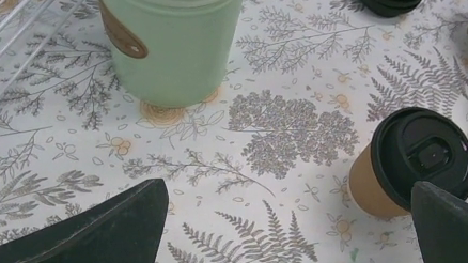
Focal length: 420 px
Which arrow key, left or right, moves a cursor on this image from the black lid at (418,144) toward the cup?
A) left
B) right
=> A) left
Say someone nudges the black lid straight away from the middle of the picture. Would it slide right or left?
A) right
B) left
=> A) right
